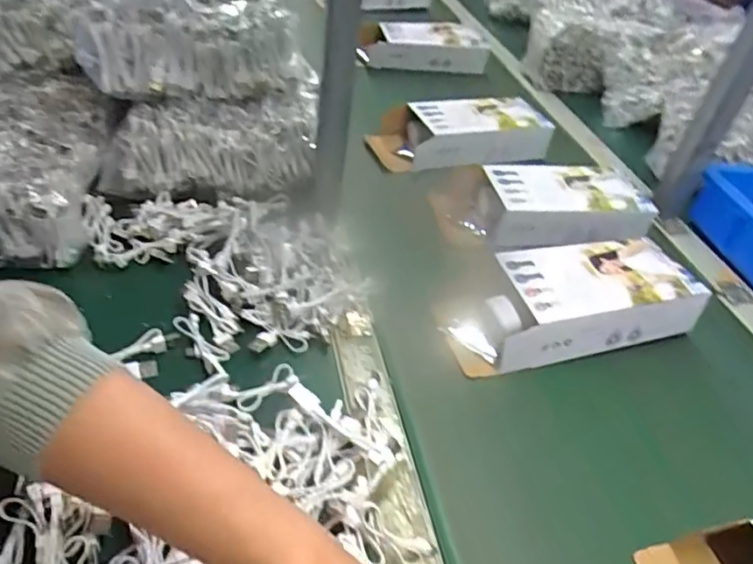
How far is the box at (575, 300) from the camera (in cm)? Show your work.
Edges: (439, 328), (695, 276)
Physical size ≈ 25.9 cm
Size in pixels = √((695 − 439)² + (328 − 276)²) = 261 px
Focal length ≈ 560 px
Distance = focal length × physical size ÷ size in pixels = 560 × 25.9 ÷ 261 = 55.6 cm
